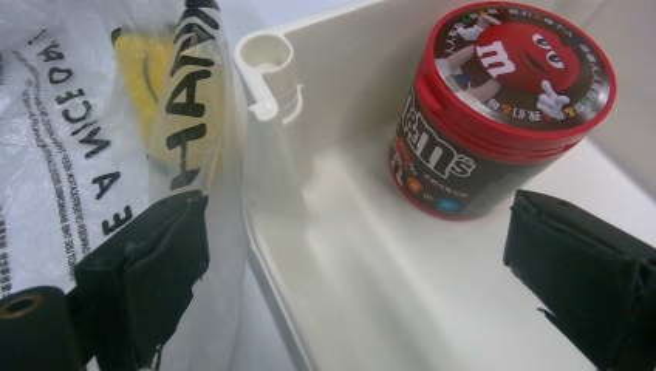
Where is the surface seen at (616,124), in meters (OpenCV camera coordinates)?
(0.156, -0.033, 0.180)

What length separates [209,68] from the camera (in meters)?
0.15

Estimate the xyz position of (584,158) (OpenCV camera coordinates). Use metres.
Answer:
(0.144, -0.015, 0.186)

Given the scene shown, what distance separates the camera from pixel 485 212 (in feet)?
0.52

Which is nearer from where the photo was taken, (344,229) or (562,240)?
(562,240)

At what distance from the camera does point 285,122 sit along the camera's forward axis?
0.401 feet

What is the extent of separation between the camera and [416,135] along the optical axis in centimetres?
13.5

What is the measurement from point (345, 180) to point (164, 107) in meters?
0.09

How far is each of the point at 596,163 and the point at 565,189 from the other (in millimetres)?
28

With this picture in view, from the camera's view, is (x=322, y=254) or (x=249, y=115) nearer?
(x=249, y=115)

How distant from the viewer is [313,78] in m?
0.13

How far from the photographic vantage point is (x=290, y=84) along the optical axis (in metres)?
0.11

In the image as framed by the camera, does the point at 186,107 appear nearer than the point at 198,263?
No

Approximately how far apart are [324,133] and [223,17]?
128 mm

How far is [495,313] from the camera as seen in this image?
149 mm

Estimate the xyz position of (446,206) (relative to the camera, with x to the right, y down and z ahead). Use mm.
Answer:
(54, 10, 153)

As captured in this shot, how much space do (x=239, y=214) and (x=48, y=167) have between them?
0.12 metres

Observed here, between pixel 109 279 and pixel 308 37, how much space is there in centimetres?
9.6

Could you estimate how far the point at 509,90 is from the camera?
0.11 metres

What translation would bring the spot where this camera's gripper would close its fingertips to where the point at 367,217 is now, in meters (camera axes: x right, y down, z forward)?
(0.011, 0.009, 0.053)

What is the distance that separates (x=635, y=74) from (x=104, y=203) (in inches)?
10.62

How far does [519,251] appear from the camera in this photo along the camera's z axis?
8.6cm

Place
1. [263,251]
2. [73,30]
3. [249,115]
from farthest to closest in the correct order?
1. [73,30]
2. [263,251]
3. [249,115]

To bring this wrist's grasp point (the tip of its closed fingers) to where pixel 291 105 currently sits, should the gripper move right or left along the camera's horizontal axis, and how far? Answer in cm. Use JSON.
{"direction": "left", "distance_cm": 2.2}

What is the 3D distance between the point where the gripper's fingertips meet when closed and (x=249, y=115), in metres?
0.04

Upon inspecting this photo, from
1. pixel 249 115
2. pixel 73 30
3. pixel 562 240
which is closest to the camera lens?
pixel 562 240

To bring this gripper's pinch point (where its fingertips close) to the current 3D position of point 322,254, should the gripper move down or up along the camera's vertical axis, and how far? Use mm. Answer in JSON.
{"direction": "down", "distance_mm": 26}
